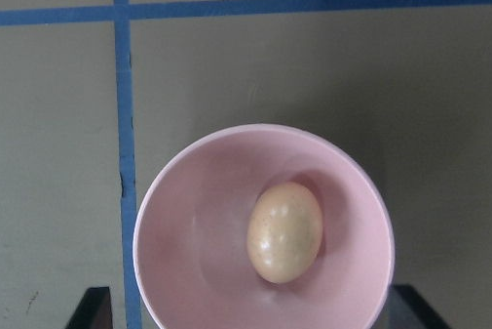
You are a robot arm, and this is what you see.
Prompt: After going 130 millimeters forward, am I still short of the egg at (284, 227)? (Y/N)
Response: N.

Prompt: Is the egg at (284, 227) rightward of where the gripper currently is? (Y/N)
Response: Y.

